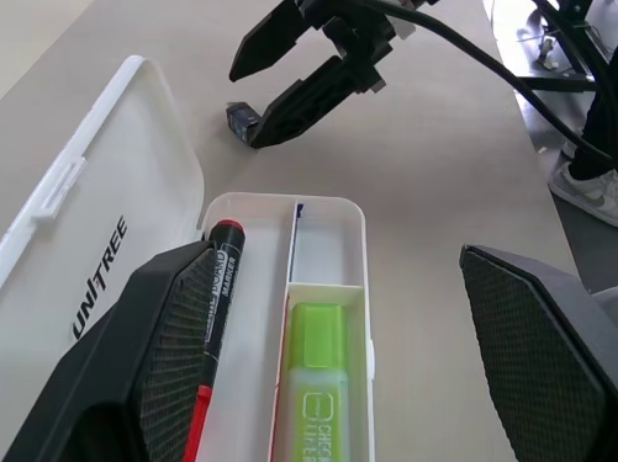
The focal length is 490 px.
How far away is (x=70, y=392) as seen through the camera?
0.199 feet

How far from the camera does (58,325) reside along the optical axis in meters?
0.146

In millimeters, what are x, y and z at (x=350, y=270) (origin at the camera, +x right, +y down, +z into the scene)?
(22, 21, 258)

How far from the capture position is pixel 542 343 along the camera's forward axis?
0.071 meters

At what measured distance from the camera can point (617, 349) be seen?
0.209 feet

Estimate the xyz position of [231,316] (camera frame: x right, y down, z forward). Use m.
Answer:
(-0.037, 0.041, 0.234)

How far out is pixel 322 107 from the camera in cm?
29.4

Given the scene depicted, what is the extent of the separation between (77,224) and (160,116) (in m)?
0.090

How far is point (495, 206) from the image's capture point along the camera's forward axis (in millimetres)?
308

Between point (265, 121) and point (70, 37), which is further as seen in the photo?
point (70, 37)

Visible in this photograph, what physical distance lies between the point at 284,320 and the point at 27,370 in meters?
0.114

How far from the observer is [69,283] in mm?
152

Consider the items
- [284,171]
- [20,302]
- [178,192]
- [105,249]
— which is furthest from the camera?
[284,171]

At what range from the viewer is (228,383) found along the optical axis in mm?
210

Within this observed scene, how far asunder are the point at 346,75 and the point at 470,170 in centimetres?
11.6

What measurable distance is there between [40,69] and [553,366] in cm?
47.4

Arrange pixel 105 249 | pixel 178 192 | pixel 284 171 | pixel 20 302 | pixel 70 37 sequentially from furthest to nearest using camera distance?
pixel 70 37, pixel 284 171, pixel 178 192, pixel 105 249, pixel 20 302

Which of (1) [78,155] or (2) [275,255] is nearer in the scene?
(1) [78,155]

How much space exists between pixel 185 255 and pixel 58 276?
78 millimetres

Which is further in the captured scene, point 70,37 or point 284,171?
point 70,37

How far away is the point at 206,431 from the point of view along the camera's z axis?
19.5cm

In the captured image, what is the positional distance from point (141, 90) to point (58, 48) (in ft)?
1.012

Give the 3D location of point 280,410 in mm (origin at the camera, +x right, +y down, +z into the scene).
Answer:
(-11, 68, 183)
